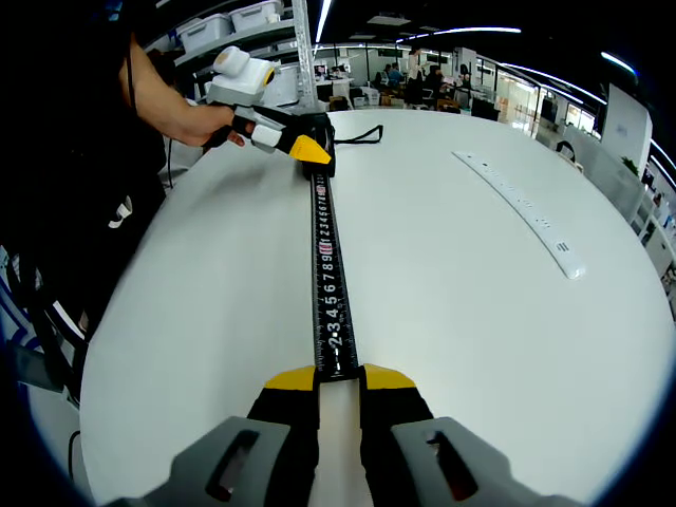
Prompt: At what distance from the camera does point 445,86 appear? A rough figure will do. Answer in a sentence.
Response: From the lens, point 445,86 is about 3.18 meters away.

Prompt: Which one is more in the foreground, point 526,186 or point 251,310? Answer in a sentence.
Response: Out of point 526,186 and point 251,310, closest to the camera is point 251,310.

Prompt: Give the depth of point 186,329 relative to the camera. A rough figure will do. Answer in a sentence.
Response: The distance between the lens and point 186,329 is 0.15 meters.

